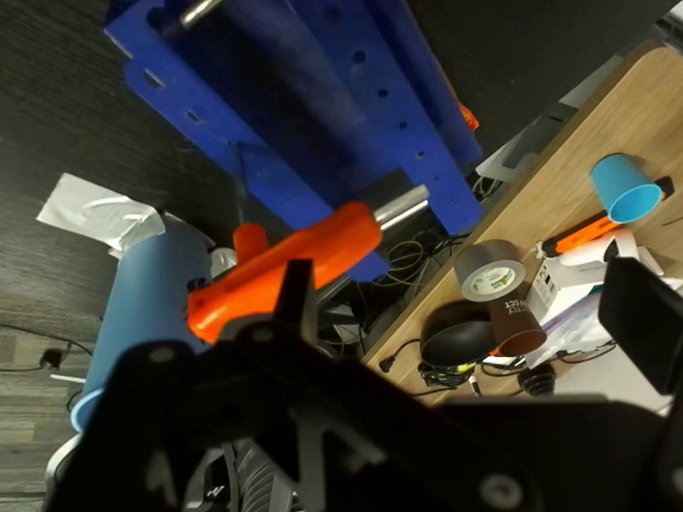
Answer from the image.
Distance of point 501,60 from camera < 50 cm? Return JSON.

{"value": true}

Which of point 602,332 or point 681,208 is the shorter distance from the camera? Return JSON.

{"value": "point 681,208"}

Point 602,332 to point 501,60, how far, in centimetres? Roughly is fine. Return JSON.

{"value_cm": 88}

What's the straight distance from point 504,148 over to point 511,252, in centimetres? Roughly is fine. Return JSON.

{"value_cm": 50}

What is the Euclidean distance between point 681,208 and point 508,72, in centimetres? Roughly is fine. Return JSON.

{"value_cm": 75}

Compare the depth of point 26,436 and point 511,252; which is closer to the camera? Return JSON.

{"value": "point 511,252"}

